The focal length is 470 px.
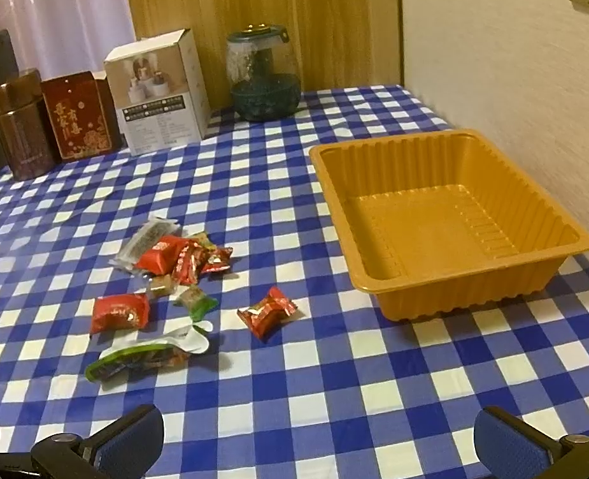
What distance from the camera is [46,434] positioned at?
338mm

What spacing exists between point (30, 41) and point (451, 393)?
1838 mm

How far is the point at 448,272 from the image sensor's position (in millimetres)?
343

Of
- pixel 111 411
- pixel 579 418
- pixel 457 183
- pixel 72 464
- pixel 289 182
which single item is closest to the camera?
pixel 72 464

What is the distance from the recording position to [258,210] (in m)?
0.586

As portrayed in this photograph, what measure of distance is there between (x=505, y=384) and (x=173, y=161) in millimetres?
609

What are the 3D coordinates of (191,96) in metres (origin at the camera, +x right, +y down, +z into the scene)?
(-0.172, -0.241, 0.762)

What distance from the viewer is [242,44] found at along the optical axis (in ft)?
2.481

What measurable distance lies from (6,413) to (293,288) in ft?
0.988

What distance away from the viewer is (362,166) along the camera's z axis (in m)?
0.564

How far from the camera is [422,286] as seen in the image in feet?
1.182

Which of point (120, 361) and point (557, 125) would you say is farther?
point (557, 125)

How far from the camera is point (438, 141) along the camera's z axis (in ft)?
1.835

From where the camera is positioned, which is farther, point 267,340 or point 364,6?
point 364,6

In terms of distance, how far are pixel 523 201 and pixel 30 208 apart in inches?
28.26

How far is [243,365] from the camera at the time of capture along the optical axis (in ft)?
1.246

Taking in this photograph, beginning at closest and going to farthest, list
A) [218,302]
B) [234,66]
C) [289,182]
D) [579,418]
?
1. [579,418]
2. [218,302]
3. [289,182]
4. [234,66]

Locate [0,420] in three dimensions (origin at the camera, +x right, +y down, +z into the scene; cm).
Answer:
(-27.2, 15.5, 35.2)

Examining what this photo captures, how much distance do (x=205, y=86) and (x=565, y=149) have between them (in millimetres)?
670

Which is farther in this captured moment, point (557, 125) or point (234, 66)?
point (234, 66)

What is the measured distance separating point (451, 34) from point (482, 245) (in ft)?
1.291

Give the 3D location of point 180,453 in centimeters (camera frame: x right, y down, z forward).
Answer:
(-8.5, 15.2, 31.4)

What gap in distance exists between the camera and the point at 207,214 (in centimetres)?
59.4
